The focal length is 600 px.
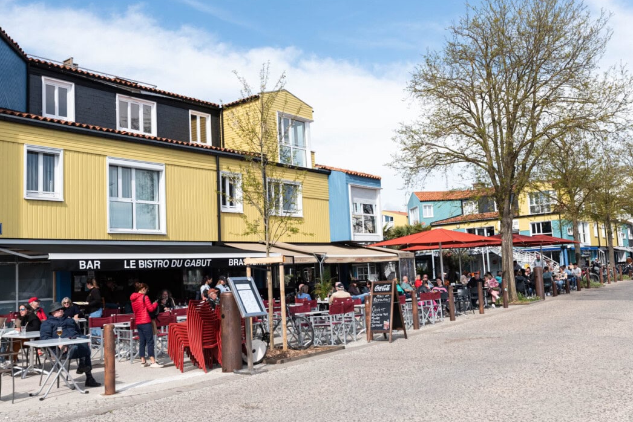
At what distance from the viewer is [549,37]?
21391 mm

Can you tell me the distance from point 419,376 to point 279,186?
6.58 metres

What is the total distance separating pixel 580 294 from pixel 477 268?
79.9 ft

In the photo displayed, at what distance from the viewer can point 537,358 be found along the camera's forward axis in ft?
30.8

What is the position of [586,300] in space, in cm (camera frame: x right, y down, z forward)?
(992, 331, 2206)

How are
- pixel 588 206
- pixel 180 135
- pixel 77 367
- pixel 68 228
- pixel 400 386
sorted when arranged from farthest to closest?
1. pixel 588 206
2. pixel 180 135
3. pixel 68 228
4. pixel 77 367
5. pixel 400 386

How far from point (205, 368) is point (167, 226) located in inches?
338

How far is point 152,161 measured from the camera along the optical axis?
58.6ft

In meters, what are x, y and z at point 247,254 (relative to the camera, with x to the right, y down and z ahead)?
(-1.98, 1.23, 17.10)

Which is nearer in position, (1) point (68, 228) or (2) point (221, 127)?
(1) point (68, 228)

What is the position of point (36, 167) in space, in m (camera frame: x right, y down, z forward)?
(-7.16, -1.11, 15.32)

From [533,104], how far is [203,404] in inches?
728

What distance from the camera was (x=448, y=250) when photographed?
40.5 metres

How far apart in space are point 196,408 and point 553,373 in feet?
15.7

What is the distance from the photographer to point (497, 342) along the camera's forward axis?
1159 cm

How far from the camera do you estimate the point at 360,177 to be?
1011 inches

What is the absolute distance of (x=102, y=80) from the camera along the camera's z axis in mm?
18552

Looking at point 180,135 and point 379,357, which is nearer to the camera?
point 379,357

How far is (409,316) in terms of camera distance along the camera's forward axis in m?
16.2

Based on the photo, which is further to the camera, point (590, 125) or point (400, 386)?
point (590, 125)

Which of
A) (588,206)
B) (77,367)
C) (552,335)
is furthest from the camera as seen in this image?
(588,206)

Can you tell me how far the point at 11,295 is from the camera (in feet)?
47.6

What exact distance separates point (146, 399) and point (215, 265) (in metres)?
8.20
